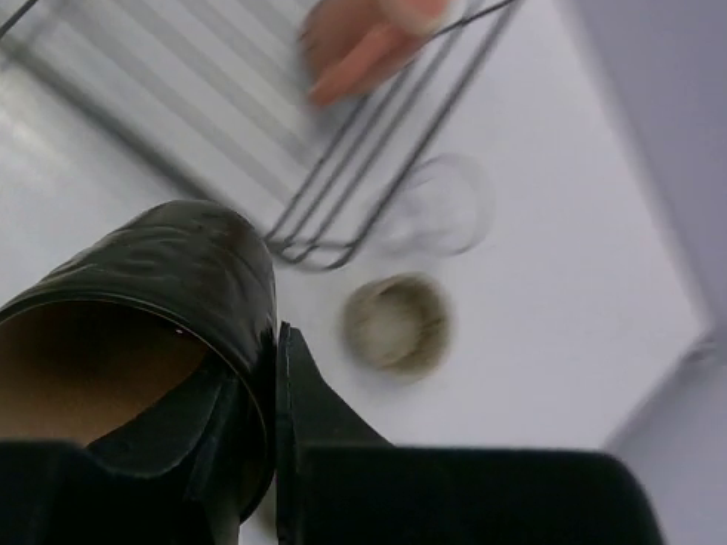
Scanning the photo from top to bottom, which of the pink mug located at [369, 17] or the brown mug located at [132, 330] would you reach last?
the brown mug
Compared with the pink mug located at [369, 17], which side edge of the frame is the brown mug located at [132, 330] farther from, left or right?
right
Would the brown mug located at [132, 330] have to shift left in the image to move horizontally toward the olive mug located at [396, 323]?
no
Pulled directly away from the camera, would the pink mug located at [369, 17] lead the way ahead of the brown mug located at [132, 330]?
yes
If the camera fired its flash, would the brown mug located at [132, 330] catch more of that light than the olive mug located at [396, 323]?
yes
